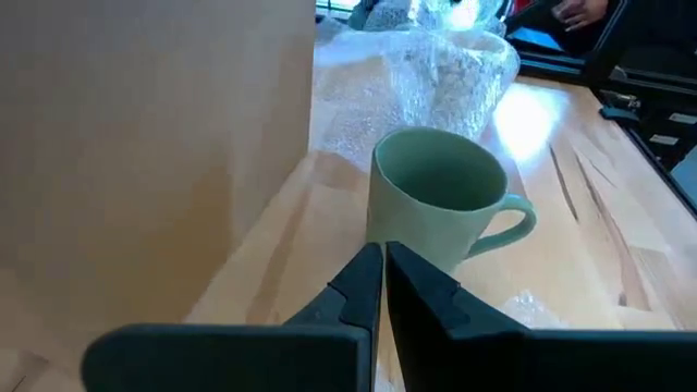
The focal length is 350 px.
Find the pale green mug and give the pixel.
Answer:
[437,201]

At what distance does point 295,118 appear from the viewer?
31.0 cm

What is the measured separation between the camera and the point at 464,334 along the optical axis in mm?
55

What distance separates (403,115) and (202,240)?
30.5 centimetres

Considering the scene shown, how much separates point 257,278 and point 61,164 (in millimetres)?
156

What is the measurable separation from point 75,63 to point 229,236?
0.510ft

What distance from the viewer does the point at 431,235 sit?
0.677 feet

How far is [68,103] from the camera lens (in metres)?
0.114

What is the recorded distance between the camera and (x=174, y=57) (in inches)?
5.94

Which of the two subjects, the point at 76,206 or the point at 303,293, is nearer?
the point at 76,206

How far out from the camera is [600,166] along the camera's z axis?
0.411 meters

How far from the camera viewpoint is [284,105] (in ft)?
0.913

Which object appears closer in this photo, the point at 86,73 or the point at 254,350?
the point at 254,350

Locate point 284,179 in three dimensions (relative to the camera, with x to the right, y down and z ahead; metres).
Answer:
(-0.062, -0.021, 0.329)

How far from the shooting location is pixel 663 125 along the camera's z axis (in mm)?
595

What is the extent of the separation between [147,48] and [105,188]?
57mm

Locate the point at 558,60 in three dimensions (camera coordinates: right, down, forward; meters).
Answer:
(0.364, -0.248, 0.614)

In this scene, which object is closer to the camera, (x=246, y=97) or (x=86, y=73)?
(x=86, y=73)
